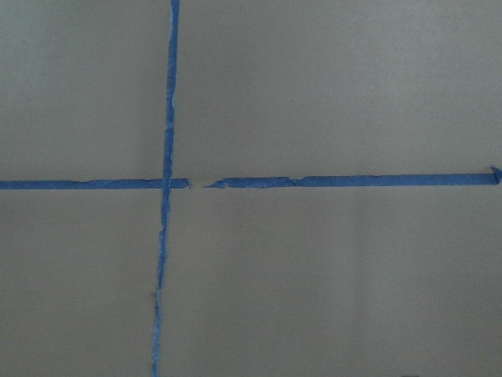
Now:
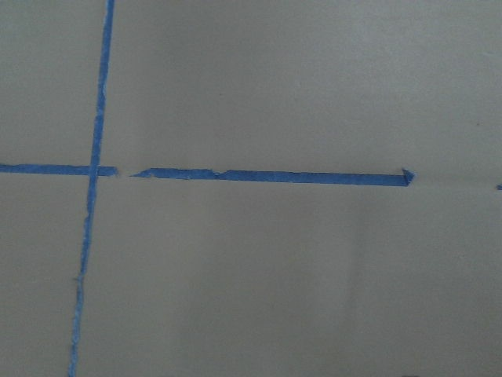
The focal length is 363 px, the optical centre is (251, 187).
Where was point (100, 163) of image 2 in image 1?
[173, 176]
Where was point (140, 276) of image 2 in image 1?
[220, 289]
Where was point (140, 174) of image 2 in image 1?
[214, 185]
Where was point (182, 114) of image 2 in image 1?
[254, 122]
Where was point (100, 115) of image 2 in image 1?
[170, 128]
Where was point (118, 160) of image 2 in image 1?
[191, 172]
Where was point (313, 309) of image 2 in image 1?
[407, 317]
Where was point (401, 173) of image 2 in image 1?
[491, 171]
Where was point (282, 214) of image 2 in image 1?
[366, 219]
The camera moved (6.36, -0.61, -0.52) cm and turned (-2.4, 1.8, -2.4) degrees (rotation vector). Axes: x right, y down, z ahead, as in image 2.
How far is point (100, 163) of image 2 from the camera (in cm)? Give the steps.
In image 1: (173, 176)
Lens distortion: small
With the camera's turn undone = (173, 176) rotated by (2.4, -1.8, 2.4) degrees = (162, 157)
Disparity in x = 162 - 100 = 62 px
Pixels from centre = 162 - 251 = -89 px
Depth = (focal length * move right - pixels from centre * move ahead) / disparity = (363 * 6.36 - (-89) * (-0.52)) / 62 = (2308.68 - 46.28) / 62 = 2262.4 / 62 = 36.5 cm
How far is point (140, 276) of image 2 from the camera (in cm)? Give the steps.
In image 1: (220, 289)
Lens distortion: small
With the camera's turn undone = (220, 289) rotated by (2.4, -1.8, 2.4) degrees = (205, 271)
Disparity in x = 205 - 140 = 65 px
Pixels from centre = 205 - 251 = -46 px
Depth = (focal length * move right - pixels from centre * move ahead) / disparity = (363 * 6.36 - (-46) * (-0.52)) / 65 = (2308.68 - 23.92) / 65 = 2284.76 / 65 = 35.2 cm
